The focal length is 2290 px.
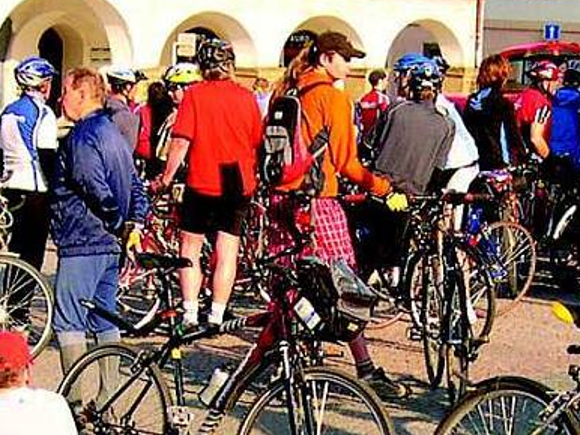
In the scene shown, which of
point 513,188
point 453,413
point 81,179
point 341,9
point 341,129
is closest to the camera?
point 453,413

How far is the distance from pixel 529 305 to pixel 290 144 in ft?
13.2

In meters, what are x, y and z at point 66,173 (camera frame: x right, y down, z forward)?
(-1.12, -0.22, 11.49)

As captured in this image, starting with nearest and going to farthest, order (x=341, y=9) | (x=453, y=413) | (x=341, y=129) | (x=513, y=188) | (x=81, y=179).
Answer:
(x=453, y=413), (x=81, y=179), (x=341, y=129), (x=513, y=188), (x=341, y=9)

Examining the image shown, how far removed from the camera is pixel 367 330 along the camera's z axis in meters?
14.9

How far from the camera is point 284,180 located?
43.9 feet

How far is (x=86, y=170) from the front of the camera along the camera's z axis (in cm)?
1139

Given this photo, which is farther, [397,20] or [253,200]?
[397,20]

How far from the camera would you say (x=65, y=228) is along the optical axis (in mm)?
11380

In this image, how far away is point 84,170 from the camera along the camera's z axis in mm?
11389

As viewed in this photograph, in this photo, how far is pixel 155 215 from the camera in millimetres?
16393

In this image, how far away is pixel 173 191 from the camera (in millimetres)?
17063

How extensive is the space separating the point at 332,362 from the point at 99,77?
8.76 feet

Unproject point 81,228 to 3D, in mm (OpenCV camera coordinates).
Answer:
(-1036, 55, 11361)

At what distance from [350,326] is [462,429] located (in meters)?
1.01

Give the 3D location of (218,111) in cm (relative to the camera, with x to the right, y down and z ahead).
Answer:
(-43, -63, 1369)

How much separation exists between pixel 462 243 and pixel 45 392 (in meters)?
5.59

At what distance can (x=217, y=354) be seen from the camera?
13.7 metres

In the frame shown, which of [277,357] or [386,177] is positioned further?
[386,177]

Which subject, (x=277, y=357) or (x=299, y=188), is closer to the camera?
(x=277, y=357)

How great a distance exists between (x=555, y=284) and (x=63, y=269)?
289 inches

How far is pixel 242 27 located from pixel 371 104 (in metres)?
28.3

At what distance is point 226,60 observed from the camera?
44.8 ft
